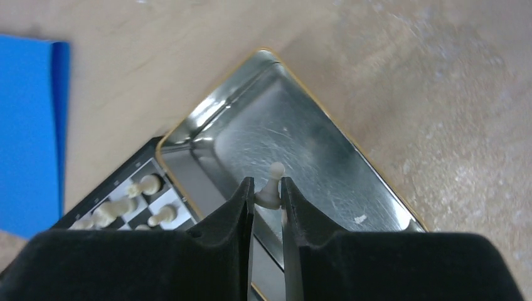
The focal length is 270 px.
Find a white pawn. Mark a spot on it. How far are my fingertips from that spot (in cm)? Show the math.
Where the fingertips would meet: at (268, 182), depth ≈ 15.0 cm
White pawn: at (167, 214), depth ≈ 24.0 cm
Forward = object depth - fingertip depth = 24.0 - 15.0 = 9.0 cm
Right of the fingertips ≈ -9.0 cm
Down from the fingertips ≈ 3.8 cm
Total distance = √(forward² + right² + down²) = √(9.0² + (-9.0)² + 3.8²) = 13.3 cm
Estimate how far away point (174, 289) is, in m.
0.03
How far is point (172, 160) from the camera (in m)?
0.21
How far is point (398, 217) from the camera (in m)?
0.21
